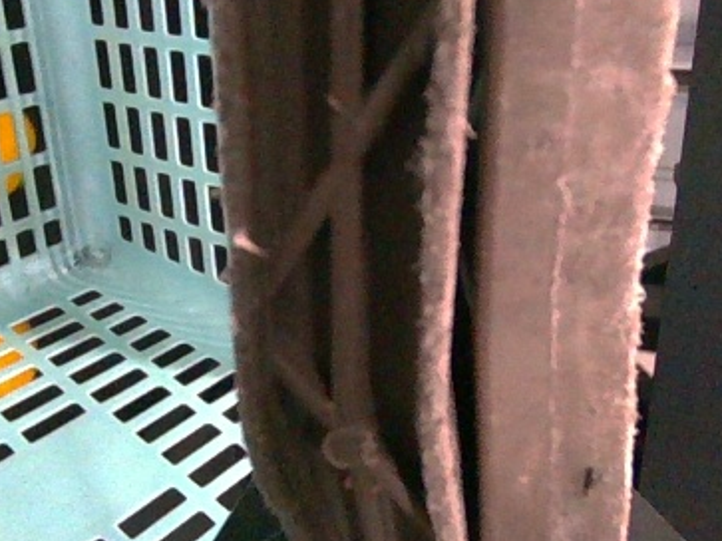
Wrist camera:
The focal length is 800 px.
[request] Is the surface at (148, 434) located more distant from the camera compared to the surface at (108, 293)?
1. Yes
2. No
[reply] 2
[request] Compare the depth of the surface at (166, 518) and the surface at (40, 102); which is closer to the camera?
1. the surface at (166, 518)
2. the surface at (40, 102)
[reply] 1
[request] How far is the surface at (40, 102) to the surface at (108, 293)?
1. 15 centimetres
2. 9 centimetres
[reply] 2
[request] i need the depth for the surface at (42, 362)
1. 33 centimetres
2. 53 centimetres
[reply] 1
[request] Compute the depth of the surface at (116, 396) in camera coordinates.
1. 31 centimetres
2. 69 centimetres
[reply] 1
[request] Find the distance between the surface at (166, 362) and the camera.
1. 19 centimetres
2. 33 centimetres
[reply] 2
